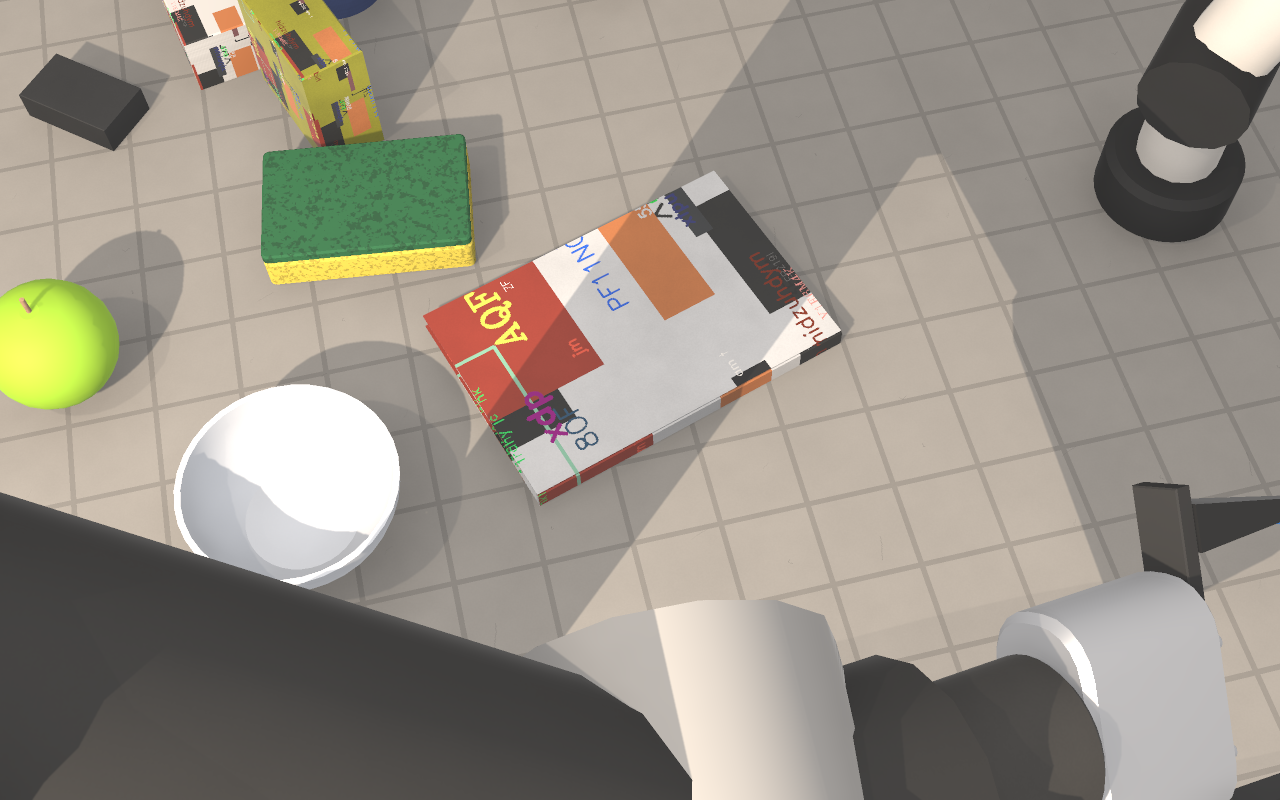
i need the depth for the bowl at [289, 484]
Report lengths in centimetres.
It's 77.6 cm away.
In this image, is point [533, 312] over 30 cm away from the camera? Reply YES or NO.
YES
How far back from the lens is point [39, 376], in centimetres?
Roughly 76.1 cm from the viewpoint.
